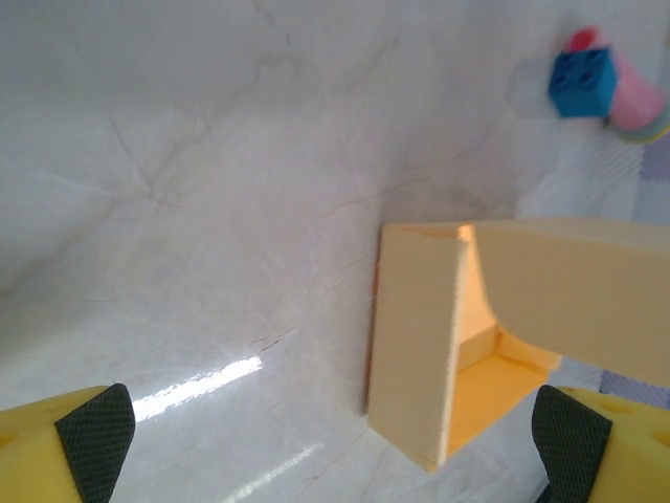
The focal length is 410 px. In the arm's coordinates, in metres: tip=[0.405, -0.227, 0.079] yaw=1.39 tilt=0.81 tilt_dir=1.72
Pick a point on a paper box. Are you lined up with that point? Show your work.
Paper box: pixel (414, 334)
Going straight down, the gripper lands at: (200, 331)
Gap right in the picture ≈ 0.085 m
Gap up in the picture ≈ -0.019 m
Picture right, in the arm's axes = (cos(yaw), sin(yaw)) = (cos(1.39), sin(1.39)) = (0.180, 0.984)
Picture up, in the arm's axes = (-sin(yaw), cos(yaw)) = (-0.984, 0.180)
Move = gap right × picture right + gap up × picture up = 0.085 × (0.180, 0.984) + (-0.019) × (-0.984, 0.180) = (0.034, 0.080) m
New position = tip + move = (0.405, -0.227) + (0.034, 0.080) = (0.439, -0.147) m
Distance to move = √(0.034² + 0.080²) = 0.087 m
Lined up (within 0.02 m)? 0.087 ≥ 0.02, so no
